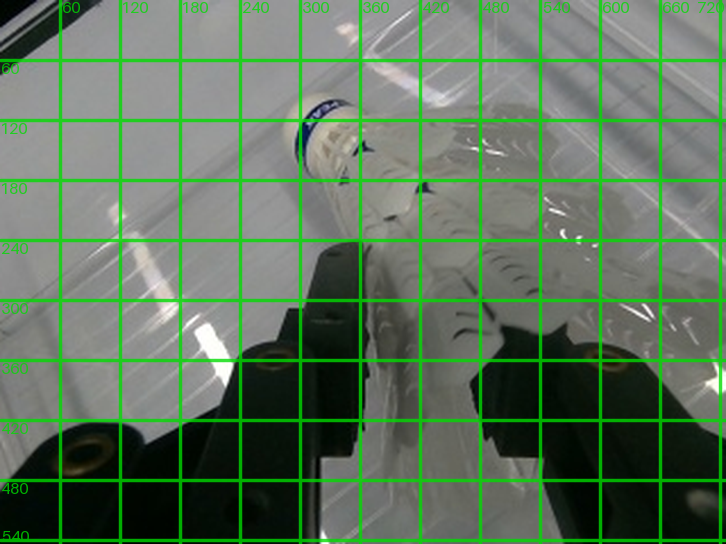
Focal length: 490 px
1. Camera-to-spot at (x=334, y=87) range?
roughly 7.3 in
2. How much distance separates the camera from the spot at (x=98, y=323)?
roughly 7.0 in
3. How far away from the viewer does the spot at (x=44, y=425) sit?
roughly 6.7 in
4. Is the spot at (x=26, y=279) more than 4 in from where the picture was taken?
yep
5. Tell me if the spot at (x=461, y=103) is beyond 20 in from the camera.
nope
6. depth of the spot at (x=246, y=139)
roughly 7.4 in
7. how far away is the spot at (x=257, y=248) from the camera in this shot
roughly 6.8 in
